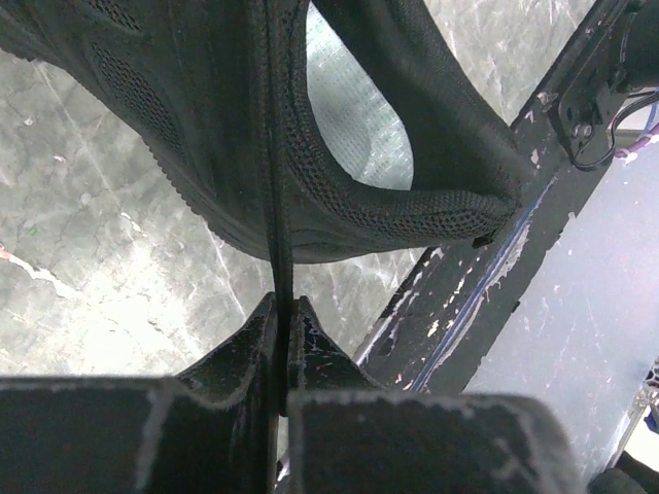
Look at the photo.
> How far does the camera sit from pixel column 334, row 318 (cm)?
25.9 cm
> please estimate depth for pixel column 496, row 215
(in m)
0.129 m
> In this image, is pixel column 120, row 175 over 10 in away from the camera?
no
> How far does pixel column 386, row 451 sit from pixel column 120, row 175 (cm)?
17.2 cm
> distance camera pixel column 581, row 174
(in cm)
37.5 cm
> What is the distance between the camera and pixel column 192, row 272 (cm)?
20.0 cm
